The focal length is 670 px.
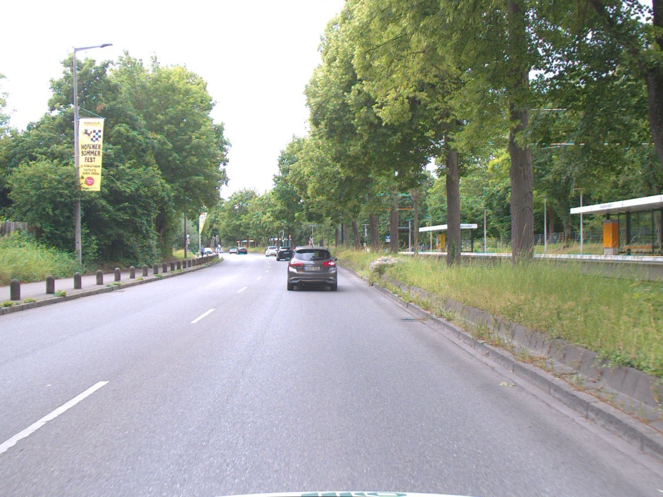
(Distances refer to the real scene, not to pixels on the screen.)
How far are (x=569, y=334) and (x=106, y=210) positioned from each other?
3194cm

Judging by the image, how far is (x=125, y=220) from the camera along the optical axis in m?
37.6

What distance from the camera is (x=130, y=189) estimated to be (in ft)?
123

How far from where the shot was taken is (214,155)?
53.4 meters

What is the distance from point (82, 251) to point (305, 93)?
1753 cm

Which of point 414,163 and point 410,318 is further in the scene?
point 414,163

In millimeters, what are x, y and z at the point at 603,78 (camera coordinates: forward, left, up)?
(11348, -4588, 2742)

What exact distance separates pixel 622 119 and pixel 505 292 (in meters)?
3.26

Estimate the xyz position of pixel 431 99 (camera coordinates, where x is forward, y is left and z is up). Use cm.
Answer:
(2163, -321, 459)

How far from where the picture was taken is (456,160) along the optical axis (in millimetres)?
24850

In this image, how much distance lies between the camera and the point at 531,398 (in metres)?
7.03

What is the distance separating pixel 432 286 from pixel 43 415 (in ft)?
40.3

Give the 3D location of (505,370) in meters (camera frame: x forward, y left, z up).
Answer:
(8.65, -2.24, -1.49)

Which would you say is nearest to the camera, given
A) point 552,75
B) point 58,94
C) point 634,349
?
point 634,349

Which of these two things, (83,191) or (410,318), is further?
(83,191)

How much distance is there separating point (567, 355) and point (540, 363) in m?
0.33

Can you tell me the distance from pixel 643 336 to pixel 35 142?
1408 inches

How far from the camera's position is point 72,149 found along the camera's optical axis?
36799 millimetres

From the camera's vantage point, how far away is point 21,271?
25812mm

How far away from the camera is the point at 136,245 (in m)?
44.3

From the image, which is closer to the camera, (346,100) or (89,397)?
(89,397)

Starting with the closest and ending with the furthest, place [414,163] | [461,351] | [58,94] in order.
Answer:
1. [461,351]
2. [414,163]
3. [58,94]

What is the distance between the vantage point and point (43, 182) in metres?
33.6
